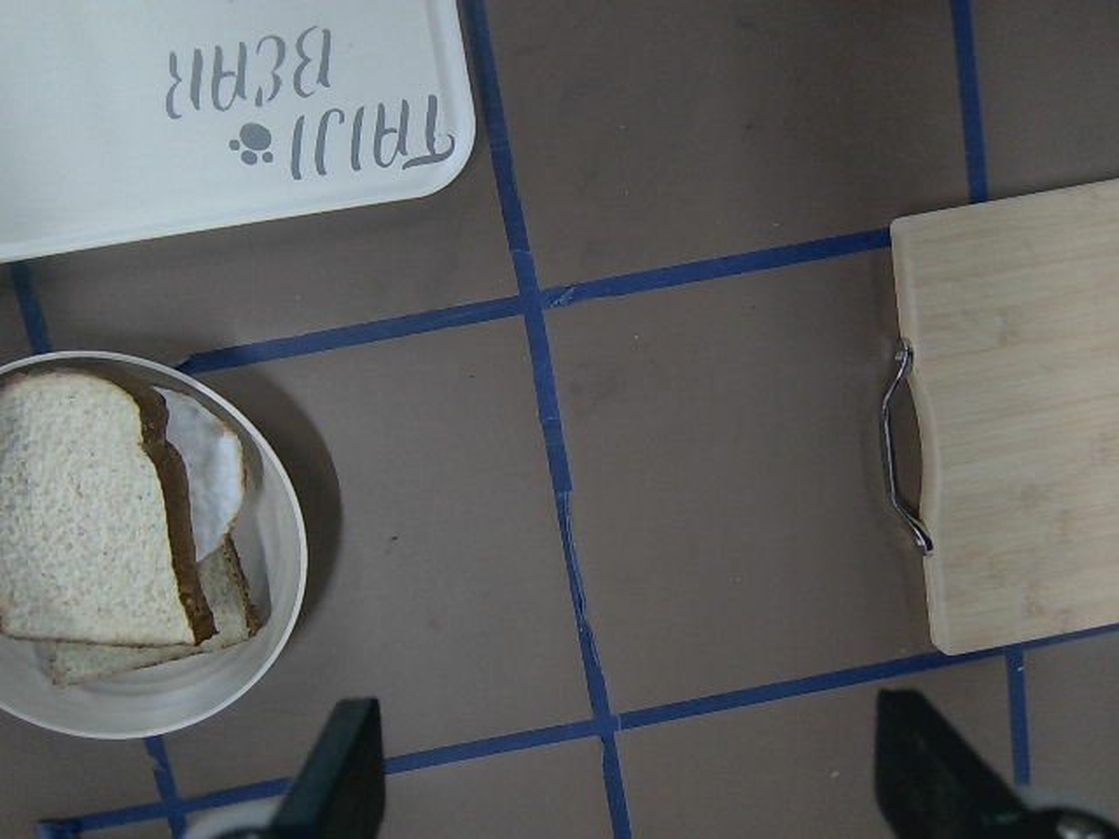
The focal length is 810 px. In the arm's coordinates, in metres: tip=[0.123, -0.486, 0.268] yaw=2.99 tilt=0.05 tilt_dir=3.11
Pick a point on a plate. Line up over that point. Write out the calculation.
Plate: pixel (152, 700)
Going straight down, the gripper lands at: (560, 475)
Gap right in the picture ~ -0.217 m
Gap up in the picture ~ -0.111 m
Picture right, in the arm's axes = (cos(yaw), sin(yaw)) = (cos(2.99), sin(2.99)) = (-0.989, 0.151)
Picture up, in the arm's axes = (-sin(yaw), cos(yaw)) = (-0.151, -0.989)
Move = gap right * picture right + gap up * picture up = -0.217 * (-0.989, 0.151) + (-0.111) * (-0.151, -0.989) = (0.231, 0.077) m
New position = tip + move = (0.123, -0.486) + (0.231, 0.077) = (0.354, -0.409) m
Length of the move = sqrt(0.231**2 + 0.077**2) = 0.243 m
Lined up before moving (within 0.02 m)? 0.243 >= 0.02, so no
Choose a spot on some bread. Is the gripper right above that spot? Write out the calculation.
Bread: pixel (98, 567)
Going straight down, the gripper lands at: (560, 475)
Gap right in the picture ~ -0.223 m
Gap up in the picture ~ -0.031 m
Picture right, in the arm's axes = (cos(yaw), sin(yaw)) = (cos(2.99), sin(2.99)) = (-0.989, 0.151)
Picture up, in the arm's axes = (-sin(yaw), cos(yaw)) = (-0.151, -0.989)
Move = gap right * picture right + gap up * picture up = -0.223 * (-0.989, 0.151) + (-0.031) * (-0.151, -0.989) = (0.225, -0.003) m
New position = tip + move = (0.123, -0.486) + (0.225, -0.003) = (0.348, -0.489) m
Length of the move = sqrt(0.225**2 + (-0.003)**2) = 0.225 m
Lined up (within 0.02 m)? 0.225 >= 0.02, so no
